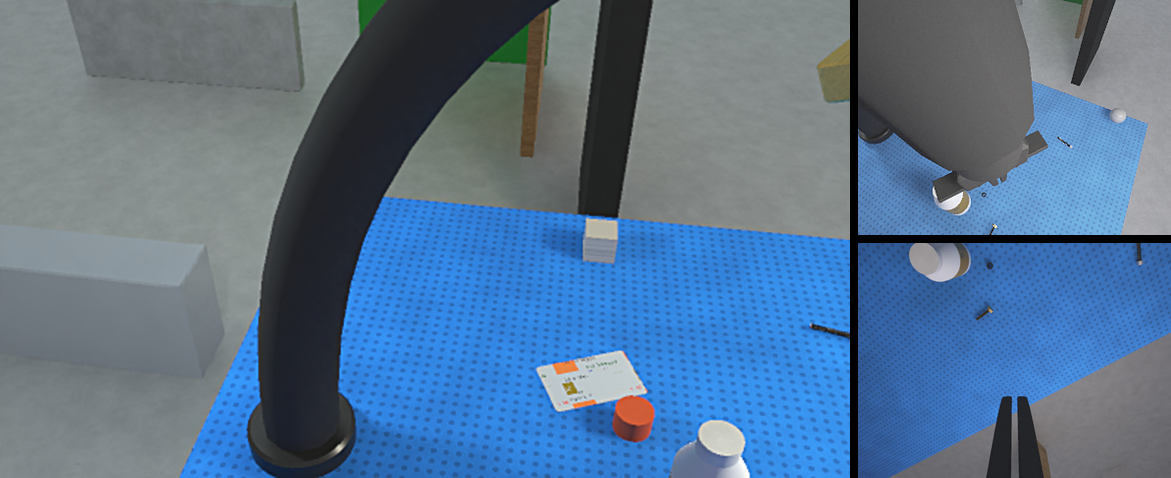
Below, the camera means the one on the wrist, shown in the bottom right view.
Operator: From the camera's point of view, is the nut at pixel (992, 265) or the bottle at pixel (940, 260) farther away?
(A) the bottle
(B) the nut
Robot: (B)
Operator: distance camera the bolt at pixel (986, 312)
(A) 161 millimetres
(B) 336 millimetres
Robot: (B)
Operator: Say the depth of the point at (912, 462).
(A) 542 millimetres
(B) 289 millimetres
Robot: (A)
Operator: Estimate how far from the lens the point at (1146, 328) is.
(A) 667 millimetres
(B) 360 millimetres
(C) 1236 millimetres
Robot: (B)
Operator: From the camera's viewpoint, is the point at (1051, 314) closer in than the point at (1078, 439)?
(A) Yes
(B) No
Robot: (A)
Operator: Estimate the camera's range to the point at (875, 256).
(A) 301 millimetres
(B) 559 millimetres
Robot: (A)
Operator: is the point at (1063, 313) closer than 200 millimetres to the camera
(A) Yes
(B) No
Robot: (B)
